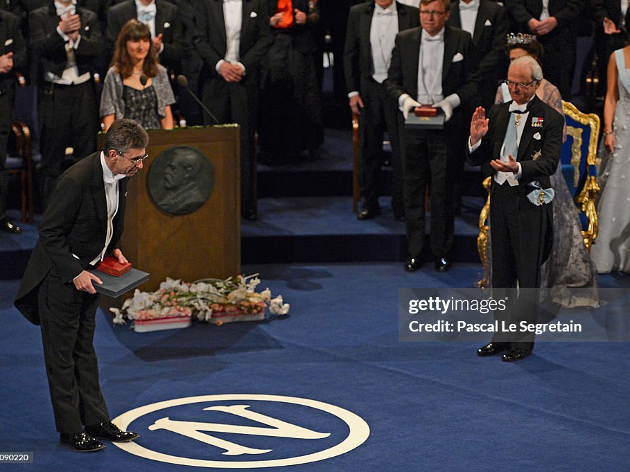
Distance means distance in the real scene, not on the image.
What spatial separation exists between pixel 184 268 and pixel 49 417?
353 cm

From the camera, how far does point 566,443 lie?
10297 millimetres

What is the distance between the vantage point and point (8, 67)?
16.5m

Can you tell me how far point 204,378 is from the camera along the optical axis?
12.2m

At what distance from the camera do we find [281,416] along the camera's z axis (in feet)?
36.3

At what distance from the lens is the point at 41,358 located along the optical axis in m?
12.9

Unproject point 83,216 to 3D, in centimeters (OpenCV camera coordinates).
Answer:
(-101, -8, 970)

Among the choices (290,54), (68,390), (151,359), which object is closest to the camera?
(68,390)

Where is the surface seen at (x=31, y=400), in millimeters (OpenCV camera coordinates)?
(-1471, 854, 11486)

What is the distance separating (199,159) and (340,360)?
2.00 m

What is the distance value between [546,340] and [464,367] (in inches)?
45.6

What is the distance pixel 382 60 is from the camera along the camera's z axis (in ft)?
56.6

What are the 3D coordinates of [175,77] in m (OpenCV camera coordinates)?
(-1.13, -1.28, 17.88)

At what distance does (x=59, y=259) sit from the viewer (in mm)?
9554

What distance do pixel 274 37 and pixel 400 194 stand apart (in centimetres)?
215

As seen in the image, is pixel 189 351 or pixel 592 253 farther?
pixel 592 253

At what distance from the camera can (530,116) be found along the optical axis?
488 inches

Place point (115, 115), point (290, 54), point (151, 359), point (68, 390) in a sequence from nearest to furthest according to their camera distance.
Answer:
1. point (68, 390)
2. point (151, 359)
3. point (115, 115)
4. point (290, 54)

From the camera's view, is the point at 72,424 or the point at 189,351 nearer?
the point at 72,424

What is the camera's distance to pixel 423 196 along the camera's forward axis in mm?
16120

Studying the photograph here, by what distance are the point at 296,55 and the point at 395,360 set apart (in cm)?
671

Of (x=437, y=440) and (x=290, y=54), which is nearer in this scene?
(x=437, y=440)

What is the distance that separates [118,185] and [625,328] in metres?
4.96
